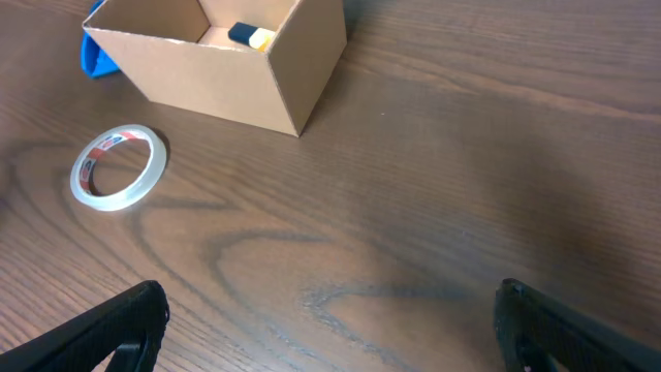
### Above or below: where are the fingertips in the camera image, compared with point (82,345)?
above

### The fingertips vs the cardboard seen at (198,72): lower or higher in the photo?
lower

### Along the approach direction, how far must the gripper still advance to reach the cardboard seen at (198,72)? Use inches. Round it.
9

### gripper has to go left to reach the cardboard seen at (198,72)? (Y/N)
Y

